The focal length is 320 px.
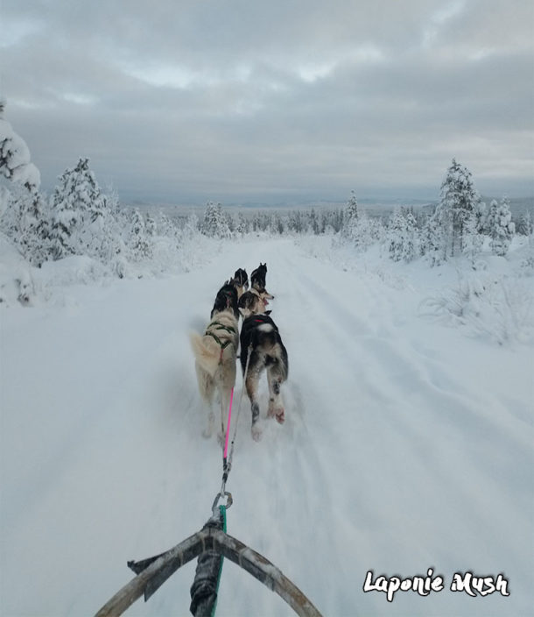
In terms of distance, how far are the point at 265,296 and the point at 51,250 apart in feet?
51.8

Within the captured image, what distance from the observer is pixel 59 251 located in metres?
16.7

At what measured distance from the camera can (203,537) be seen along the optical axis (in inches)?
54.0

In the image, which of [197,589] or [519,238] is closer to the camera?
[197,589]

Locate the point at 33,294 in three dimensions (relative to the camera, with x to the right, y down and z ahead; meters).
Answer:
(-4.66, -0.29, 6.39)

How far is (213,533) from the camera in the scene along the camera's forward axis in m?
1.38

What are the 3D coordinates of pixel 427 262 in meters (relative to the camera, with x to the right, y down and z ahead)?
(13.15, -3.76, 26.16)

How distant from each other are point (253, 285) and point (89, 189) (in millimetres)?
13531

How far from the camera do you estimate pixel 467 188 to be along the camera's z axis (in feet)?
80.6

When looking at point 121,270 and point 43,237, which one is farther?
point 43,237

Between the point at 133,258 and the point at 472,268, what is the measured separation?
69.4ft

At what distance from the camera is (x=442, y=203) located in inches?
993

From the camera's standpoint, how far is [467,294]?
18.8 feet

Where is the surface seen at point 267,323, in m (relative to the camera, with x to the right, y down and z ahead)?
(0.00, 0.17, 3.61)

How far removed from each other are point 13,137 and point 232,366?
27.2ft

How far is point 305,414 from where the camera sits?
11.6 feet

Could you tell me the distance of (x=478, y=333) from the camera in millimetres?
4801

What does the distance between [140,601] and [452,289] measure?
6.34 metres

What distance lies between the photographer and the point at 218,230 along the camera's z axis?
58.1 metres

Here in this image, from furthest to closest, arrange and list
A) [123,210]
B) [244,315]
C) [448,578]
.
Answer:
[123,210], [244,315], [448,578]

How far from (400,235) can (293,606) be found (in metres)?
32.9

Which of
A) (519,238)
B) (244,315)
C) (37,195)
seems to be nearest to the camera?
(244,315)

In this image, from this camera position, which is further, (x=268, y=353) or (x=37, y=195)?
(x=37, y=195)
